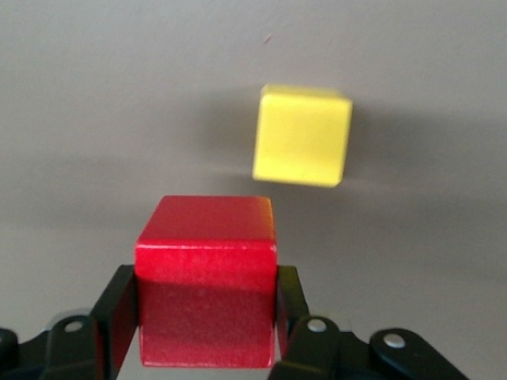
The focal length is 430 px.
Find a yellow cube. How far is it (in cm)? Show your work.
Pixel: (303, 122)
Endpoints: (257, 131), (347, 140)
Apparent size = √((347 − 257)² + (140 − 131)²) = 90 px
Actual size ≈ 5.1 cm
Depth = focal length × actual size / apparent size = 430 × 5.1 / 90 = 24.4 cm
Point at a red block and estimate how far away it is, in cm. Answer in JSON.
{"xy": [205, 262], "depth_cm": 14.4}
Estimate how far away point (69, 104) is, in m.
0.29
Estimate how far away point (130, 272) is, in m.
0.15
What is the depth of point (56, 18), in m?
0.28
